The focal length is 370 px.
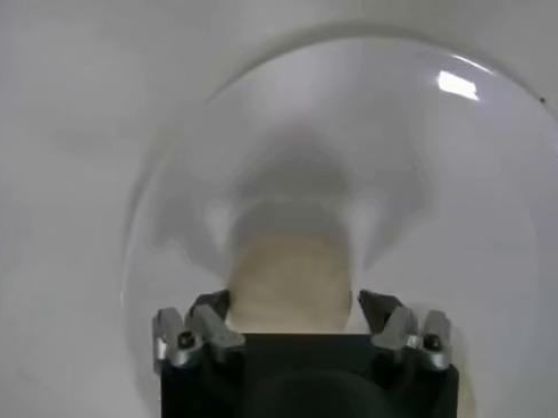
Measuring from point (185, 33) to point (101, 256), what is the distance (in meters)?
0.156

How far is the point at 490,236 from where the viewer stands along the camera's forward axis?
25.4 cm

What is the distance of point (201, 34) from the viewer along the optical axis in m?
0.244

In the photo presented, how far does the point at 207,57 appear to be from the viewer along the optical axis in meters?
0.245

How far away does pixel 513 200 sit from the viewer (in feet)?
0.834

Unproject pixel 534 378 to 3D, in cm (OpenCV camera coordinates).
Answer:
(18.0, 11.9, 25.9)

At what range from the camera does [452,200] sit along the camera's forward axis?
25.5 cm

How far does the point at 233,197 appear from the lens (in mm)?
245

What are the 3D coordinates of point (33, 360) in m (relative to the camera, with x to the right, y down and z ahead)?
(-0.162, 0.100, 0.242)

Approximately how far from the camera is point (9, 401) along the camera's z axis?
24.2 cm

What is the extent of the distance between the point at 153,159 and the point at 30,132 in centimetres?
8.2

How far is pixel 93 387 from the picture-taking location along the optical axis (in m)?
0.244

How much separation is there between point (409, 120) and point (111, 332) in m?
0.244

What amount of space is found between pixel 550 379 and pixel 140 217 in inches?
11.99

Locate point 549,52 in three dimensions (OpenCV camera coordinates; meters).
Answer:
(0.190, -0.110, 0.259)

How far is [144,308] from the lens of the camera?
244 millimetres

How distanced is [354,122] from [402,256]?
0.318ft

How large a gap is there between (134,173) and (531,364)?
0.302 metres
